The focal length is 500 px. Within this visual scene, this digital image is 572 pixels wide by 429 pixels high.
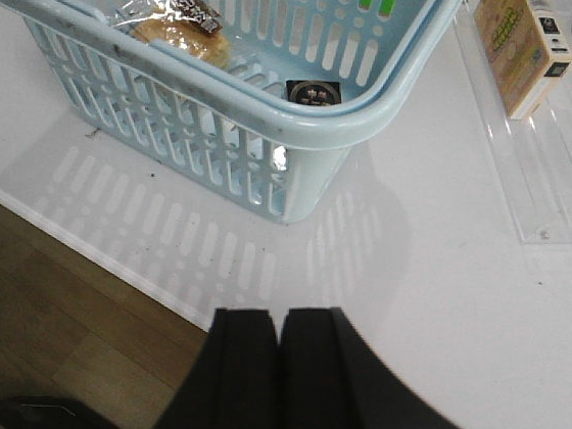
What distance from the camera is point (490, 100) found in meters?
0.544

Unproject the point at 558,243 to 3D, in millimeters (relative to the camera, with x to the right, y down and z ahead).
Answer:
(246, 26, 468)

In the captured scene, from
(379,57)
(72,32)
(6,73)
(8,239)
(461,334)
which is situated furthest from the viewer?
(8,239)

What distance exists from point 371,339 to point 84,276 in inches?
36.33

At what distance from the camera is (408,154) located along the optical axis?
50.2 cm

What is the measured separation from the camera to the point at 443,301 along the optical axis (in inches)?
16.98

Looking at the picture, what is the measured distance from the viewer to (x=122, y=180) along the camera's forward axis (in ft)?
1.499

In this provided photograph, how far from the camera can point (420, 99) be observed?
0.538 metres

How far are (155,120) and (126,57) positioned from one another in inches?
3.84

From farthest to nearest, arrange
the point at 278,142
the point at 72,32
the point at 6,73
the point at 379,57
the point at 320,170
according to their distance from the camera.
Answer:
1. the point at 6,73
2. the point at 379,57
3. the point at 320,170
4. the point at 72,32
5. the point at 278,142

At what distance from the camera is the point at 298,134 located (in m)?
0.276

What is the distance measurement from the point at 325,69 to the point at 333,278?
0.213m

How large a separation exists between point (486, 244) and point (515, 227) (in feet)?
0.116

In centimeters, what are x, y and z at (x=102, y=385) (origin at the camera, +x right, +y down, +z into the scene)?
(-38.4, 35.8, 105.2)

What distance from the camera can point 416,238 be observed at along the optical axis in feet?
1.502

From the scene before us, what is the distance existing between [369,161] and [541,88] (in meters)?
0.175

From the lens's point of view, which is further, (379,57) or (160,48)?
(379,57)

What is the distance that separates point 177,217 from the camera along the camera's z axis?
1.460 feet

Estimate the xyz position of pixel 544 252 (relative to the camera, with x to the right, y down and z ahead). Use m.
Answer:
(0.232, 0.034, 0.462)

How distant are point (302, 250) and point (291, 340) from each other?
33.8cm

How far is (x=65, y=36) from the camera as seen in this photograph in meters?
0.312

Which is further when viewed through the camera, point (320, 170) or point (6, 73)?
point (6, 73)

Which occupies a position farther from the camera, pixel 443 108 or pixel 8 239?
pixel 8 239
